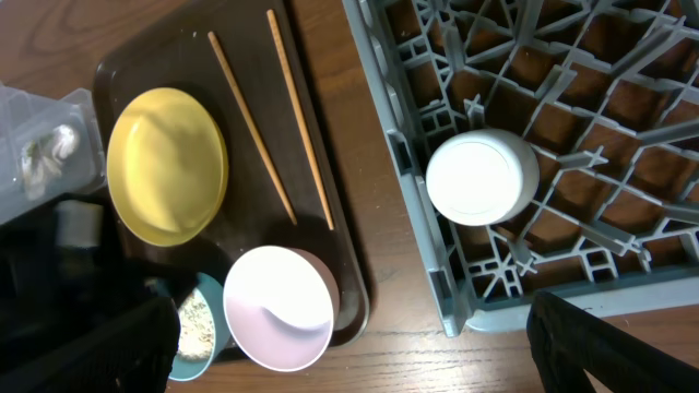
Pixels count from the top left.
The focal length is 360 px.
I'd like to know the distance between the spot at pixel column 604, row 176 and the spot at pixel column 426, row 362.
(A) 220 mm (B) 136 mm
A
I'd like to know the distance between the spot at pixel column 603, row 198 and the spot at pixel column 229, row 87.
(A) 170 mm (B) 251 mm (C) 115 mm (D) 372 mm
D
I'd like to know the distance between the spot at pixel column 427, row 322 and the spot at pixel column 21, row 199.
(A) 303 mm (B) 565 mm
B
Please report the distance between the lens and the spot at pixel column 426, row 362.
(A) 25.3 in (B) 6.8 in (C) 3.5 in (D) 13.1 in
D
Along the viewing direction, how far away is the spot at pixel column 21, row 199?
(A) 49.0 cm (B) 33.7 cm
A
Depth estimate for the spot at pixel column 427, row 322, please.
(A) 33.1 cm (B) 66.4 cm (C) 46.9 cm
A
